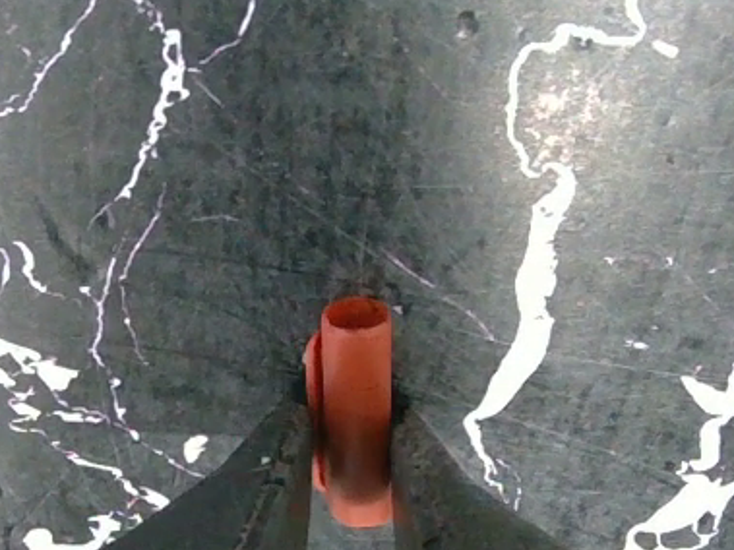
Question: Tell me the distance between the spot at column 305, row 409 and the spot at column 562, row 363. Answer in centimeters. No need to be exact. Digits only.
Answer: 4

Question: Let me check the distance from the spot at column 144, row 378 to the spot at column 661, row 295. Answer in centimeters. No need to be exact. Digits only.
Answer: 9

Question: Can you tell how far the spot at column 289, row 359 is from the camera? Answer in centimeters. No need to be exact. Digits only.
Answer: 14

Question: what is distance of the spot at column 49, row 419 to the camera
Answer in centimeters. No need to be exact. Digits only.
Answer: 15

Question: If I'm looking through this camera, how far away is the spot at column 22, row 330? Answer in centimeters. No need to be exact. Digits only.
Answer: 14

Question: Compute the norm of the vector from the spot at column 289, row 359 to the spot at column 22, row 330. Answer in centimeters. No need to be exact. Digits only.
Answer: 5

